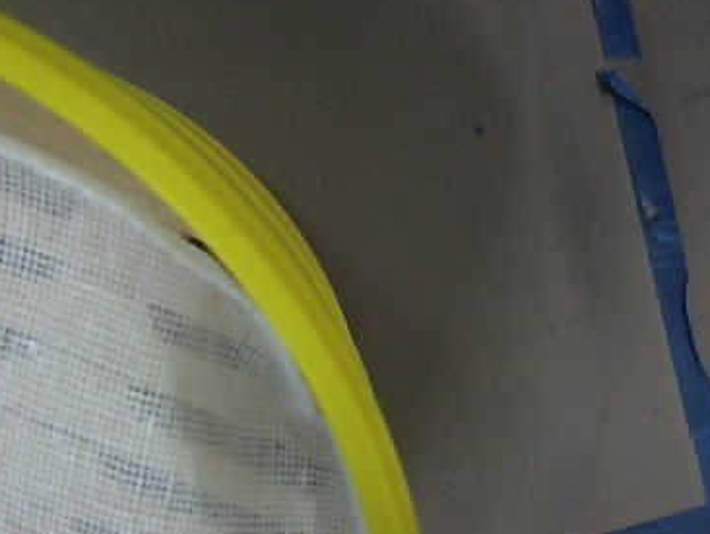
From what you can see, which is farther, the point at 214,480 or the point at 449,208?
the point at 449,208

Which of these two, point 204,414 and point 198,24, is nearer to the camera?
point 204,414

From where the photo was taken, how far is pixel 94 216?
0.151m

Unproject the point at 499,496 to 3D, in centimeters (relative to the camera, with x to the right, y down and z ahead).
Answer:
(4.2, 6.6, 25.7)

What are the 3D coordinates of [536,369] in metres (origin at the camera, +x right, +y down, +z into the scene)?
(0.051, 0.029, 0.254)

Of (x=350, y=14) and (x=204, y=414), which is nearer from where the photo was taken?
(x=204, y=414)

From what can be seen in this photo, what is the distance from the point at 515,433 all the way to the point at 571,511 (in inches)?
1.14

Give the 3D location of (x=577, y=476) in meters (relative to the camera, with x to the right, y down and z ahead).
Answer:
(0.064, 0.060, 0.258)

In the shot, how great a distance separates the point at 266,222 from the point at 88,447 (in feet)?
0.196

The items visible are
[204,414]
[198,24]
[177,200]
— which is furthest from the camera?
[198,24]

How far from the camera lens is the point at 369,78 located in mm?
243

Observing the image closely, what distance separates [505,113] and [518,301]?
0.052 metres

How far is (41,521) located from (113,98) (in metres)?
0.083

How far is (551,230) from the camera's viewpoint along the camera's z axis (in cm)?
25.0

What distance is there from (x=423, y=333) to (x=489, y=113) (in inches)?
2.45

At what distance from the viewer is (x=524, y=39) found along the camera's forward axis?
0.244 m

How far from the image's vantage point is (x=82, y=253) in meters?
0.153

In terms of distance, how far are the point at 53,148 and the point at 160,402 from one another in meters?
0.047

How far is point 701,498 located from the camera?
26.1 cm

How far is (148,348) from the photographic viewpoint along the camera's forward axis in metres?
0.156

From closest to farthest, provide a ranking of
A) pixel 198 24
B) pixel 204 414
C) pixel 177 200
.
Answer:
1. pixel 177 200
2. pixel 204 414
3. pixel 198 24

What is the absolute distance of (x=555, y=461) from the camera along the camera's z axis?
25.7 cm

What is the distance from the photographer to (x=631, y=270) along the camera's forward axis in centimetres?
25.3
